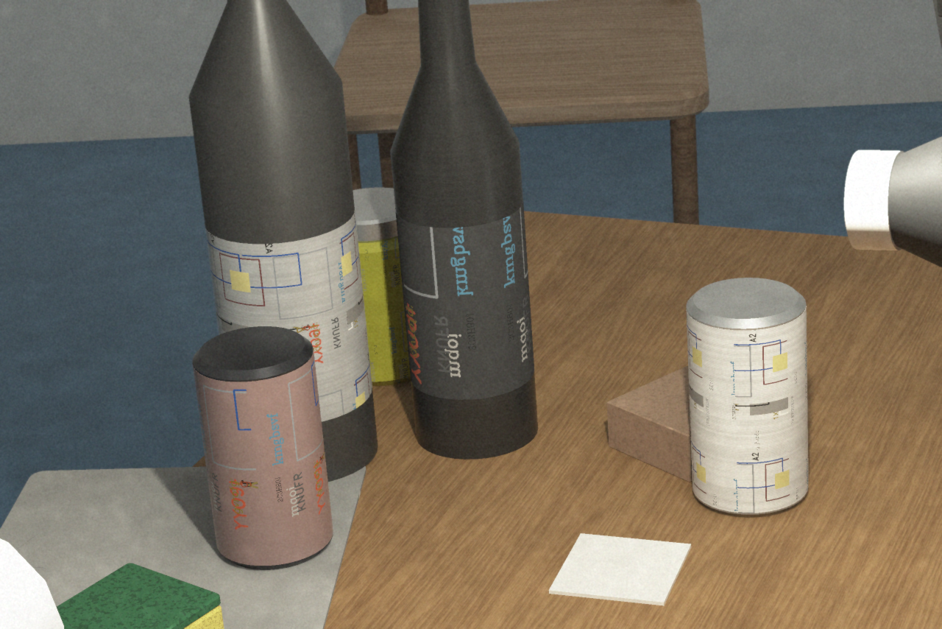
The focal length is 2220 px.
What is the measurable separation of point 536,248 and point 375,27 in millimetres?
1170

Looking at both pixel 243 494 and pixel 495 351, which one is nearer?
pixel 243 494

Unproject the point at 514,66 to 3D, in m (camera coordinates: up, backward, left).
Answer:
(0.287, -2.571, -0.051)

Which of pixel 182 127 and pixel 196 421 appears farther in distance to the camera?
pixel 182 127

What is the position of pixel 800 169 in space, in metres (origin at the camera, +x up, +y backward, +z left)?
(0.229, -3.519, -0.522)

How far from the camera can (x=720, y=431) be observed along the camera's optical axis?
1230mm

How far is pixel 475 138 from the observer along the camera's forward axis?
1.27 meters

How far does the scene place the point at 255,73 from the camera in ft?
4.03

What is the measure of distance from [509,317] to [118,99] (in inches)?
105.15

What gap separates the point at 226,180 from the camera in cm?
125.0

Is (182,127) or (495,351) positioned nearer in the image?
(495,351)

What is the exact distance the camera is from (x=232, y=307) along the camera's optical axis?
1.29 metres

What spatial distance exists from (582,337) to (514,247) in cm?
20.5

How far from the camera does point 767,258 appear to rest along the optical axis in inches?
62.96

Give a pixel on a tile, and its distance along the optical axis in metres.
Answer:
[621, 569], 1.202 metres

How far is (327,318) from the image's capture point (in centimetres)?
128.5

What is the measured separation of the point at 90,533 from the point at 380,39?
1.51 m

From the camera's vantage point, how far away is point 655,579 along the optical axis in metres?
1.19
